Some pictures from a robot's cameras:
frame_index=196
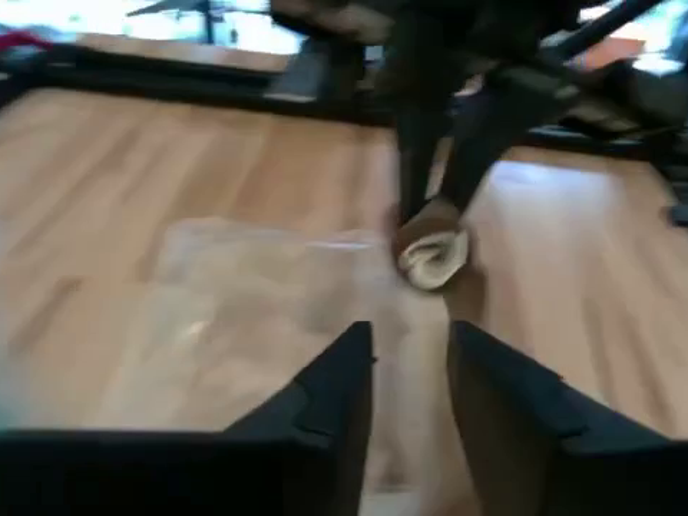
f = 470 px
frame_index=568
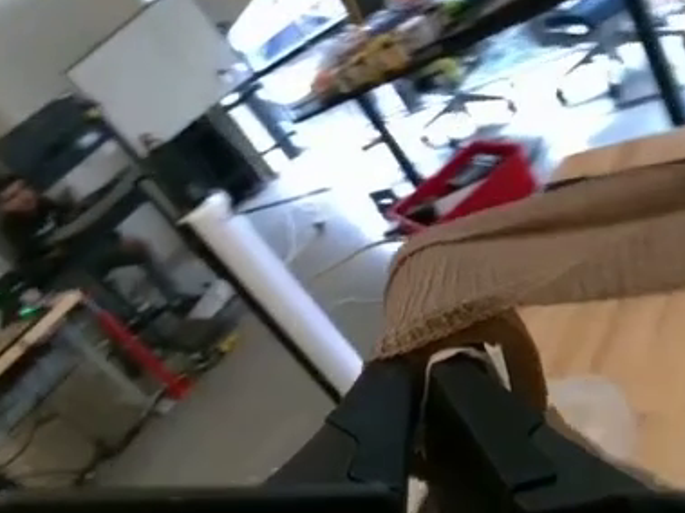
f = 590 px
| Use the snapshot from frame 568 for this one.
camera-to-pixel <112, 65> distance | 159 in. |
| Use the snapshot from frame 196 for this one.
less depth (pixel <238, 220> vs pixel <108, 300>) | Pixel <108, 300>. |
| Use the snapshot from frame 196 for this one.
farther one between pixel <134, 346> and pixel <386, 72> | Pixel <134, 346>. |
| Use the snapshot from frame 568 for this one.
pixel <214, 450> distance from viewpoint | 102 in. |
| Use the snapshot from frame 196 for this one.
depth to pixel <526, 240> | 17 in. |
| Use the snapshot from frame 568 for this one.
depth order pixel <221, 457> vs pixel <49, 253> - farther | Pixel <49, 253>. |
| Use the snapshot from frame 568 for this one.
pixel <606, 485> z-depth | 2 in. |
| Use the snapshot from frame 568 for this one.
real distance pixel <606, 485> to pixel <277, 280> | 68 in. |
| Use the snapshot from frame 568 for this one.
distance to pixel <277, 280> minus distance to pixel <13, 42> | -86 in. |
